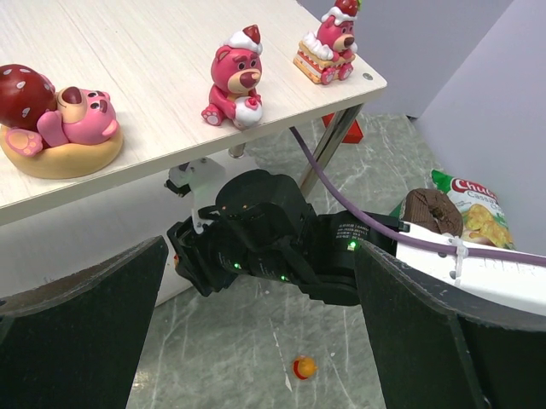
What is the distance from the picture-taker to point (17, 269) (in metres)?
0.414

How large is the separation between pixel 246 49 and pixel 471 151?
2.790ft

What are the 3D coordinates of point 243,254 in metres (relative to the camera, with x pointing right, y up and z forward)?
(-0.029, -0.049, 0.344)

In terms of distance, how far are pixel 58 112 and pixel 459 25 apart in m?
0.894

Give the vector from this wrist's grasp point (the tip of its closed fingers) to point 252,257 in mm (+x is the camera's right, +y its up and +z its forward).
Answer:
(-13, -33, 184)

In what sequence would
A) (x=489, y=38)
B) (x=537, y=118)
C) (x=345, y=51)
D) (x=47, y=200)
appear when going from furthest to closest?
(x=489, y=38) → (x=537, y=118) → (x=345, y=51) → (x=47, y=200)

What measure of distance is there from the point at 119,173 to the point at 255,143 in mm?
560

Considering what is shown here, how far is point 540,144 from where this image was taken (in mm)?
723

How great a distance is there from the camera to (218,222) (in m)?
0.374

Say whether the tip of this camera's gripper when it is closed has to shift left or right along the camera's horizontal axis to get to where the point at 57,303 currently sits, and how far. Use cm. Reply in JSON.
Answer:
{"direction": "left", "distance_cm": 4.4}

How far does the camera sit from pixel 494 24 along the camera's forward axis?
784mm

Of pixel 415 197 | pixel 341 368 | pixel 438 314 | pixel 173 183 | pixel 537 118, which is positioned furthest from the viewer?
pixel 537 118

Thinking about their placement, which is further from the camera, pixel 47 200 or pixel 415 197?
pixel 415 197

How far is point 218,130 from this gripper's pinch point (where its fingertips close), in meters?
0.128

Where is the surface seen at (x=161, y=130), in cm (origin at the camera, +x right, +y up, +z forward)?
(-7.7, 5.3, 23.3)

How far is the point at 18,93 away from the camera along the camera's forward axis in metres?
0.155

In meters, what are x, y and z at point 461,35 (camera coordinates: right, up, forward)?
(0.455, 0.412, 0.794)

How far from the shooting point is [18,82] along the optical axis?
0.155 meters

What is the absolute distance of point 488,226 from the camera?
2.209 feet

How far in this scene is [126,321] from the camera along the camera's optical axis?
0.364 feet

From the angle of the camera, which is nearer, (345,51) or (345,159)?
(345,51)

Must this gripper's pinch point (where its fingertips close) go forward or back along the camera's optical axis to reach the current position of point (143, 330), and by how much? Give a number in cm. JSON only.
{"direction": "back", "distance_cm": 2.4}

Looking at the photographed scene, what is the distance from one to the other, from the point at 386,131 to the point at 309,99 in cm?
68.8

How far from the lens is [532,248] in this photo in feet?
2.488

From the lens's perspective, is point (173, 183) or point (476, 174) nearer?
point (173, 183)

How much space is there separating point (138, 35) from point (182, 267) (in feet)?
0.865

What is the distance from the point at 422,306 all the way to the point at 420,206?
1.927 feet
